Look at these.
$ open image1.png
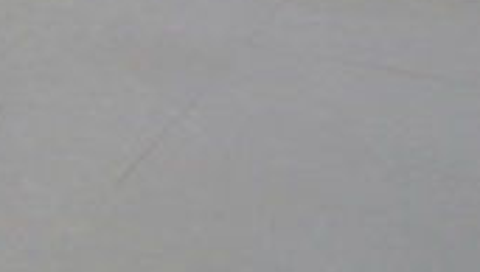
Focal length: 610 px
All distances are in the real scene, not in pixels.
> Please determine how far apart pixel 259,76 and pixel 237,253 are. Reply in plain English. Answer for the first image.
Just about 12.4 centimetres.
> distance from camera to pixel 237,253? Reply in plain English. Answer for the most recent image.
Depth: 20.8 centimetres.
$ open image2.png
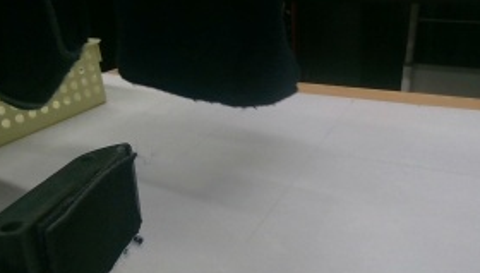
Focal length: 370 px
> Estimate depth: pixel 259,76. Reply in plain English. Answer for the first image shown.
Close to 31.0 centimetres.
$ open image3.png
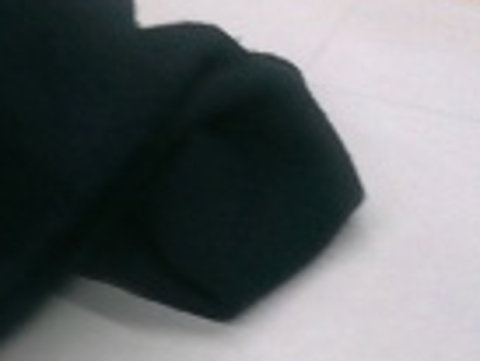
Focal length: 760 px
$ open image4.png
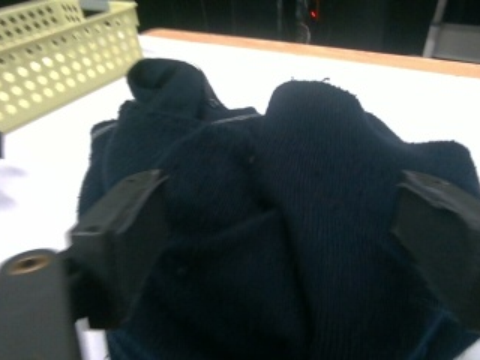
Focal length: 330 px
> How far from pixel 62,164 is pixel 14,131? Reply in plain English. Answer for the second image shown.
I get 10.3 centimetres.
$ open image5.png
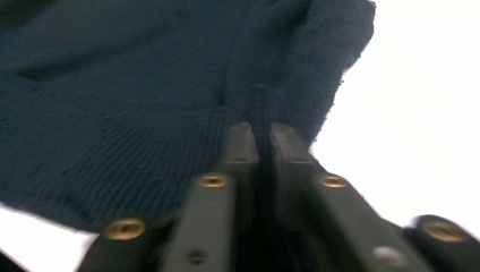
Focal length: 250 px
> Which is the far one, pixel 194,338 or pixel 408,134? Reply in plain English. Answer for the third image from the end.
Pixel 408,134 sits farther back.
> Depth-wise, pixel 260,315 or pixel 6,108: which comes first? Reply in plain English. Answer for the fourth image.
Pixel 260,315 sits closer.
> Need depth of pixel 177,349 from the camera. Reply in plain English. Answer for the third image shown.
Maybe 21.8 centimetres.
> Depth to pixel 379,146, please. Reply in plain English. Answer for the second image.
The depth is 34.9 centimetres.
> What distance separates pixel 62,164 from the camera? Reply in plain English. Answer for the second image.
38.3 centimetres, roughly.
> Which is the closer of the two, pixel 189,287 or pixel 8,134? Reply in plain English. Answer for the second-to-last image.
The closer one is pixel 189,287.
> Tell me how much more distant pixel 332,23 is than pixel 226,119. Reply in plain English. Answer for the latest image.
4.4 centimetres behind.
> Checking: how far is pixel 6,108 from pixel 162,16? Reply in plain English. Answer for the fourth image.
It comes to 111.0 centimetres.
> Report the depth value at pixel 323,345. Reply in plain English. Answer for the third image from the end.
Close to 22.6 centimetres.
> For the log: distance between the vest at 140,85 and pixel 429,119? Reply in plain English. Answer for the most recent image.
They're about 21.2 centimetres apart.
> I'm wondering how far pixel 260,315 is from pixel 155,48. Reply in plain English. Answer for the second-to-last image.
~53.8 centimetres
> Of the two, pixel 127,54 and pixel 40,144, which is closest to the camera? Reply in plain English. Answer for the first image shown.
Pixel 40,144 is nearer the lens.
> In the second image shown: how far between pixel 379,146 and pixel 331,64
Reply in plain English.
About 148.5 centimetres.
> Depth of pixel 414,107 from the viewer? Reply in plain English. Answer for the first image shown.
Estimated at 28.8 centimetres.
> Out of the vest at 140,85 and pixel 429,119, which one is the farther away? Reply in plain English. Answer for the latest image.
The vest at 140,85 is the farther one.
